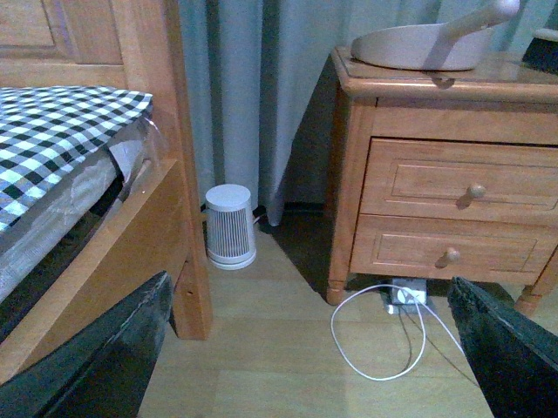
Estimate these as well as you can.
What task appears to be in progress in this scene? No specific task is evident, as the empty gripper is simply facing the floor area between a bed and a set of drawers.
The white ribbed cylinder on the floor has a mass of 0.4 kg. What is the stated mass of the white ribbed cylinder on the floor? The stated mass of the white ribbed cylinder is 0.4 kg.
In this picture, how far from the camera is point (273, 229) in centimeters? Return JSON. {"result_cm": 110.6}
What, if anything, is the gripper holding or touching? Nothing; it appears empty.
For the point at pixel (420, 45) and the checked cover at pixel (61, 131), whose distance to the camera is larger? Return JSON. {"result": "point at pixel (420, 45)"}
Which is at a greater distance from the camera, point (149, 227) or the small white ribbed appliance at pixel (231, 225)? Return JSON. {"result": "small white ribbed appliance at pixel (231, 225)"}
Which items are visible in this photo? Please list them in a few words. Wooden bed frame, mattress, checked cover, white ribbed cylinder, curtain, wooden drawers, white cable, large pale pan-like object
